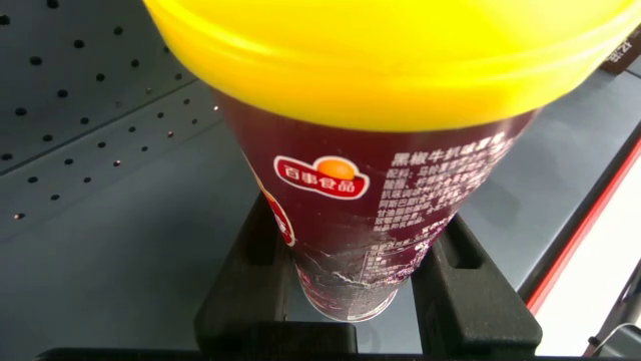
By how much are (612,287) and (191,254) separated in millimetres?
496

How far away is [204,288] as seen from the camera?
0.774ft

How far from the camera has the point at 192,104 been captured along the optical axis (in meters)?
0.281

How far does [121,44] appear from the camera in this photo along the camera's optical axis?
0.211 metres

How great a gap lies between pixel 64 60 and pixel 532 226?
14.51 inches

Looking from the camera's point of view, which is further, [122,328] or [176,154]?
[176,154]

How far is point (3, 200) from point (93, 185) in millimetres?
53

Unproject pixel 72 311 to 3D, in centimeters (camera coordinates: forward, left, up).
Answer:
(21.9, 16.8, -8.5)

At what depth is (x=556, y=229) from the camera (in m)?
0.285

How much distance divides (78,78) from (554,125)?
1.472 feet

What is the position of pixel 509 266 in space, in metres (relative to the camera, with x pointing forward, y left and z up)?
(0.260, -0.151, -0.065)

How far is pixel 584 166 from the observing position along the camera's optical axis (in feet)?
1.097

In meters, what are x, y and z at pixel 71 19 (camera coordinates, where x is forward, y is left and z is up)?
(0.184, 0.142, 0.094)

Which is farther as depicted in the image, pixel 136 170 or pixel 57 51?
pixel 136 170

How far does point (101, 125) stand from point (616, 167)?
1.571 ft

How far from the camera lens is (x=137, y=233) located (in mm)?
253

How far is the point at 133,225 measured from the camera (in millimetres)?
255

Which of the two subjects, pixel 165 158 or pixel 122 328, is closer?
pixel 122 328

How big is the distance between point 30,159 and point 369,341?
0.257 metres

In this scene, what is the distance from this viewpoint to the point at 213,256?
0.818 feet

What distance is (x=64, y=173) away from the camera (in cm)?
23.8
